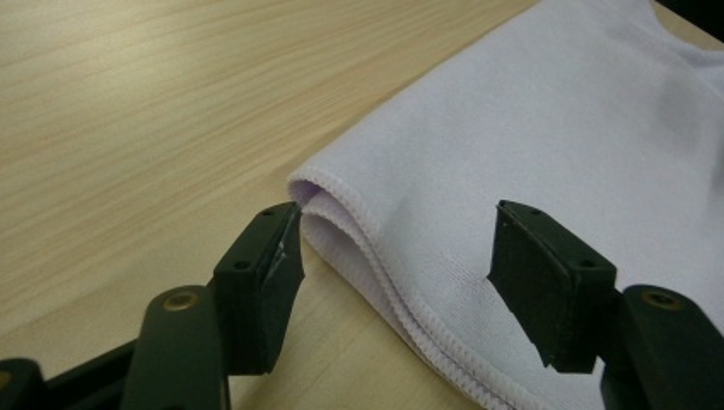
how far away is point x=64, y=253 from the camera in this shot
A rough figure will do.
around 5 in
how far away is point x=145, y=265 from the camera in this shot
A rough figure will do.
around 5 in
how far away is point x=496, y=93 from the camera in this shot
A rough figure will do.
around 8 in
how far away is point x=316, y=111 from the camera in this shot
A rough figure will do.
around 7 in
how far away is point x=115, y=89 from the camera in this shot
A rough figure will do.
around 6 in
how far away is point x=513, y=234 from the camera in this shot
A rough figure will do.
around 4 in
